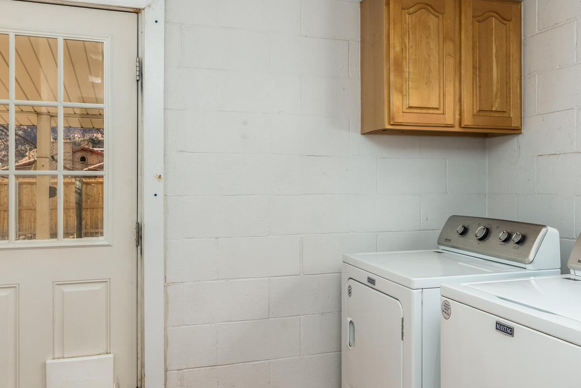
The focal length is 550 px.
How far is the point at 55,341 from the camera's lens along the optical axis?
246 centimetres

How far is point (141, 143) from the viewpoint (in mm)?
2511

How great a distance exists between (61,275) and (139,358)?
0.50m

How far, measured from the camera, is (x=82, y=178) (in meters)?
2.48

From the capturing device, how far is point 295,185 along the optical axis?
2.67 m

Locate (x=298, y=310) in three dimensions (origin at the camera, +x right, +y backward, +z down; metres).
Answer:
(0.05, -2.69, 0.57)

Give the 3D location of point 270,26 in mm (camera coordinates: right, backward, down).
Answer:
(-88, -2630, -796)

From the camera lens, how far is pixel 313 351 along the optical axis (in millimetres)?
2715

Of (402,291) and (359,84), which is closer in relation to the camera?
(402,291)

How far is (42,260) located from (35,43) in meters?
0.91

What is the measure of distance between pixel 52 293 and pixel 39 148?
617 millimetres

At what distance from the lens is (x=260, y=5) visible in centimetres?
261

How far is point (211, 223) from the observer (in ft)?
8.44

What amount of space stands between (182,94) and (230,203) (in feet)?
1.76

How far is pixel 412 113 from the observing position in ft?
8.12

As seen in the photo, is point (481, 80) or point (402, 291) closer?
point (402, 291)

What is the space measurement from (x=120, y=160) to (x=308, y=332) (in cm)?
119

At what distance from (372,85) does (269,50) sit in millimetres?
518

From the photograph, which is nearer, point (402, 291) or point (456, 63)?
point (402, 291)

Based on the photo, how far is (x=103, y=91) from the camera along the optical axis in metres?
2.49

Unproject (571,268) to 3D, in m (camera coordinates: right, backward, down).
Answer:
(1.01, -1.89, 0.27)
